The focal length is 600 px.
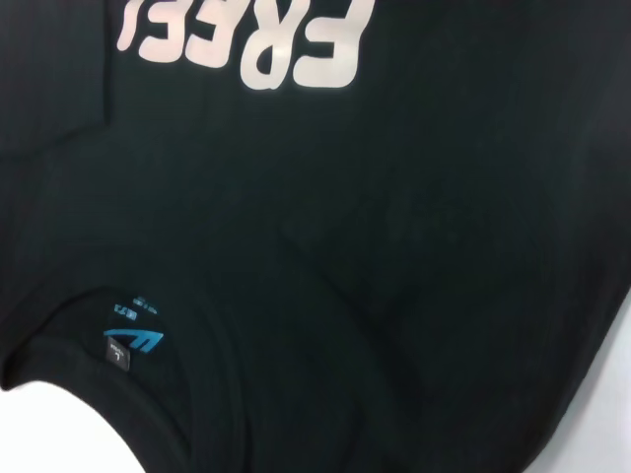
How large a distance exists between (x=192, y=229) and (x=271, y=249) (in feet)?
0.168

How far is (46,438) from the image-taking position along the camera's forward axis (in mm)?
328

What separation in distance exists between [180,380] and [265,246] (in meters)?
0.075

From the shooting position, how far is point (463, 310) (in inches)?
8.64

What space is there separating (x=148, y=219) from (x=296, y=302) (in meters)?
0.107

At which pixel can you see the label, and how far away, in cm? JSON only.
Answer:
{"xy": [133, 340], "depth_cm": 30.2}

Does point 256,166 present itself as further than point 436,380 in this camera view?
Yes

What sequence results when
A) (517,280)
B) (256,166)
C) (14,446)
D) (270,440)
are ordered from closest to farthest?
(517,280)
(270,440)
(256,166)
(14,446)

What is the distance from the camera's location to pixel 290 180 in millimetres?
273

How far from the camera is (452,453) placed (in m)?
0.212

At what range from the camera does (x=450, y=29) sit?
0.800 feet

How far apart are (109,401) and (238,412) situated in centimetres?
8.2

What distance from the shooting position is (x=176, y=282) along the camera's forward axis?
297 millimetres

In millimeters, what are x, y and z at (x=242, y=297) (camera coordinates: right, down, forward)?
(-36, 27, 274)

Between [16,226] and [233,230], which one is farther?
[16,226]

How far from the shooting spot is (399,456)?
22.1cm

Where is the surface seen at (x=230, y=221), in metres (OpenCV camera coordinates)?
(-0.044, -0.008, 0.287)

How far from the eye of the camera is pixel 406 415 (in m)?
0.223
